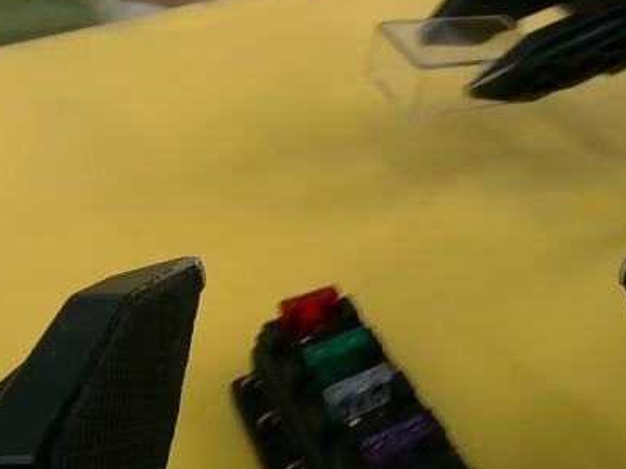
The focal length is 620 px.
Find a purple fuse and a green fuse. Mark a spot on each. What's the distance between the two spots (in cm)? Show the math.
Purple fuse: pixel (394, 446), depth ≈ 15.5 cm
Green fuse: pixel (334, 359), depth ≈ 17.2 cm
Difference across the image ≈ 2.4 cm
Depth difference = 17.2 - 15.5 = 1.7 cm
Straight-line distance = √(difference across the image² + depth difference²) = √(2.4² + 1.7²) = 2.9 cm
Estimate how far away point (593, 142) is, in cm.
34.2
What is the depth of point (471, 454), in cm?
19.0
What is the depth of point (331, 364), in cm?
17.2
